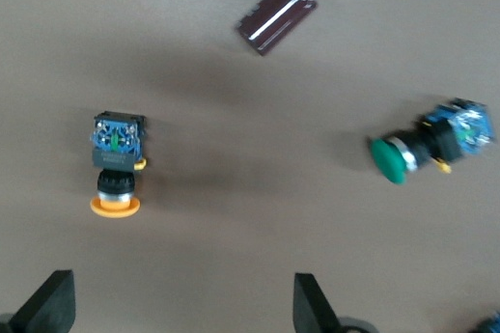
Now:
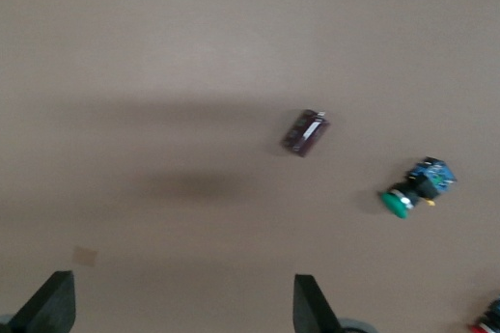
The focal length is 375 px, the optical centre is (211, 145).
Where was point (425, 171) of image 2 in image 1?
[450, 117]
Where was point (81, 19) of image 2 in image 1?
out of view
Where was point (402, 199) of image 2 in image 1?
[403, 154]
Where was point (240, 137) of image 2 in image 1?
[170, 6]
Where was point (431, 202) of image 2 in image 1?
[446, 167]
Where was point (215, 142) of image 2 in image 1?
[128, 7]
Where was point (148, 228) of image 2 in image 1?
[10, 128]
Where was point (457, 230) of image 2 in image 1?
[467, 216]
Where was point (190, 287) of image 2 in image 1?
[67, 226]
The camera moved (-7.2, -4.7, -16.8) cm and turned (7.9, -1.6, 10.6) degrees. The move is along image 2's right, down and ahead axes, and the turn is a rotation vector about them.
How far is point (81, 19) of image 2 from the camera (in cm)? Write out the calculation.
Same point in image 1: out of view, so can't triangulate
Depth by eye ≈ 42.8 cm
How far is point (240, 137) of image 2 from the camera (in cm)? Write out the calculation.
Same point in image 1: (170, 6)
Lens distortion: small
Without the rotation = (170, 6) rotated by (-7.9, 1.6, -10.6) degrees = (163, 71)
Disparity in x = 163 − 240 = -77 px
Pixels from centre = 163 − 211 = -48 px
Depth = (focal length × move right − pixels from centre × move ahead) / disparity = (375 × (-7.2) − (-48) × (-16.8)) / (-77) = (-2700 − 806.4) / (-77) = -3506.4 / (-77) = 45.5 cm
